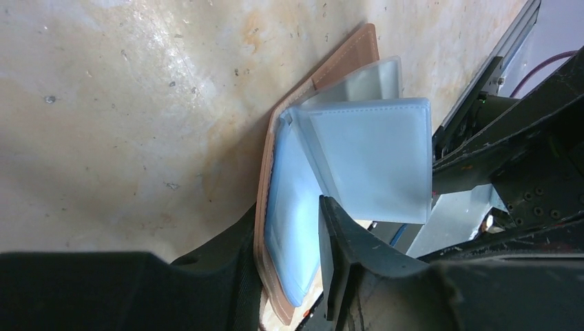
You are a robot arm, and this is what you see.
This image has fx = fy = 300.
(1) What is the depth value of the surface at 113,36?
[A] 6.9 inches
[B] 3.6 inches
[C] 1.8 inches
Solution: [B] 3.6 inches
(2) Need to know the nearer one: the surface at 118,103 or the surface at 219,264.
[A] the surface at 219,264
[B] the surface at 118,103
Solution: [A] the surface at 219,264
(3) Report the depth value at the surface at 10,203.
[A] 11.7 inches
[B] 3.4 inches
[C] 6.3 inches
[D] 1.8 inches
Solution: [B] 3.4 inches
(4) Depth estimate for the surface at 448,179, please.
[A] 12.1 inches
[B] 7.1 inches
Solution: [B] 7.1 inches
